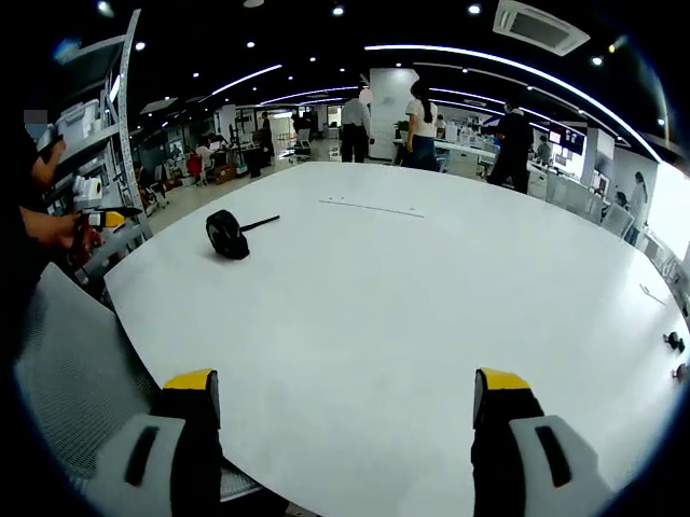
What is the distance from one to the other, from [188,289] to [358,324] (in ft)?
0.986

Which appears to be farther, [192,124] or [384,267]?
[192,124]

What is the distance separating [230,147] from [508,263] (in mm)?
5856

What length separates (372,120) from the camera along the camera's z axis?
4.896 m

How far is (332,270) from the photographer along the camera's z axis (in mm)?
365

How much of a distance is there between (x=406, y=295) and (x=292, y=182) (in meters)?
0.711

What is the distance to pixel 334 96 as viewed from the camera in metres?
5.156

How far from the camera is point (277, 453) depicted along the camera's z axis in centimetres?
14.4

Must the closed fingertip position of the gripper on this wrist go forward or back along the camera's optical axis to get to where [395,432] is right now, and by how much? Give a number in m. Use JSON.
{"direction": "forward", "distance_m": 0.037}

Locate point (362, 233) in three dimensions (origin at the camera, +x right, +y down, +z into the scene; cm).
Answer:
(3.0, -6.6, 46.8)

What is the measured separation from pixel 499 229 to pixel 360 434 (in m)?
0.554

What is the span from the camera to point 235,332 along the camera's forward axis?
26.1cm

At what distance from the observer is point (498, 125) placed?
2.034 m

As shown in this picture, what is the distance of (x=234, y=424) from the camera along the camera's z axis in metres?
0.162

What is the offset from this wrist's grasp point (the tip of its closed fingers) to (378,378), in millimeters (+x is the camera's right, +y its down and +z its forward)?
(27, 55, 87)

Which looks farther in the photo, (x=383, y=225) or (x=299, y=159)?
(x=299, y=159)

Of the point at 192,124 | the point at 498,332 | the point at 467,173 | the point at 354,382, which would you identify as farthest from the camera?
the point at 192,124

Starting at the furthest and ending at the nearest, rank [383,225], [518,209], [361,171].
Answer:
[361,171] > [518,209] > [383,225]

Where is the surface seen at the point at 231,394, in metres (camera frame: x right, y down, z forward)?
(-0.124, 0.137, 0.190)

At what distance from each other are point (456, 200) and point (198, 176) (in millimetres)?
5353

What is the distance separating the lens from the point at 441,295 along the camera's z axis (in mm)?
310

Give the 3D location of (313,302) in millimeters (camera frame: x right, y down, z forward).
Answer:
(-48, 51, 308)

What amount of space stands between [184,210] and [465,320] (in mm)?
3934

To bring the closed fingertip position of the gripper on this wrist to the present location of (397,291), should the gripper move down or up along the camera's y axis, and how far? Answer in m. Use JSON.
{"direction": "up", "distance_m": 0.024}

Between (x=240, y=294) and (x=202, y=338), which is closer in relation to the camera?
(x=202, y=338)

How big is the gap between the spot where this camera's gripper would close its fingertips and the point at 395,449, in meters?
0.109

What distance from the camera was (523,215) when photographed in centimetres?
58.7
